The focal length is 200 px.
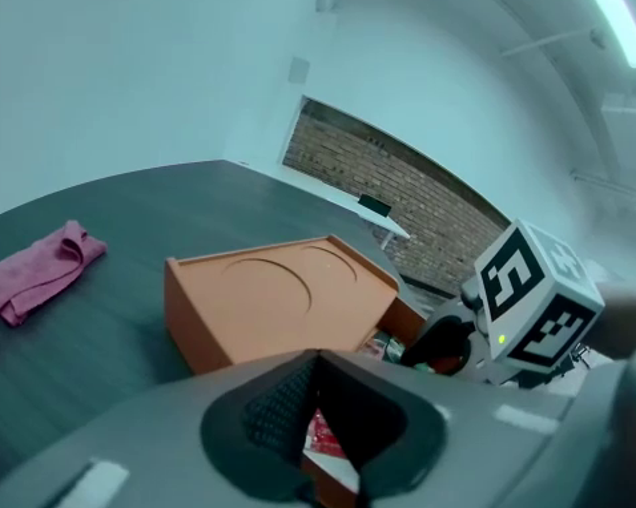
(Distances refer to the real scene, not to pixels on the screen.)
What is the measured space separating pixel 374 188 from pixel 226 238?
1709 millimetres

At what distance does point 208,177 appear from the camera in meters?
0.575

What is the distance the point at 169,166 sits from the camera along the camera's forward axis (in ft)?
1.705

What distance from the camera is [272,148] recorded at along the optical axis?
1.455 m

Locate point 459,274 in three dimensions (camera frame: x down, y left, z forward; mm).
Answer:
(262, -1774, 2237)

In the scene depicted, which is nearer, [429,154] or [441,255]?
[429,154]

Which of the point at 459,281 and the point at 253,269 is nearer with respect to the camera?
the point at 253,269

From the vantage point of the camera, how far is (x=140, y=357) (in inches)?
4.91

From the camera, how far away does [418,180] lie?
174.2 cm

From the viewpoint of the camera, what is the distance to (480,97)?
1.247 metres

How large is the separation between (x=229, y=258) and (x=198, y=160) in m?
0.754

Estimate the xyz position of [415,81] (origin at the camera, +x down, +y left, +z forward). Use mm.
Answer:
(-1405, -802, 1254)

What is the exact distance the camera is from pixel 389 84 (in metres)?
1.282

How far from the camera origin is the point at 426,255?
6.946ft

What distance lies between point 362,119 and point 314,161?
538 mm

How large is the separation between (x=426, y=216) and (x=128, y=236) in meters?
2.202

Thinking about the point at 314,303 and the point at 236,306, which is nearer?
the point at 236,306

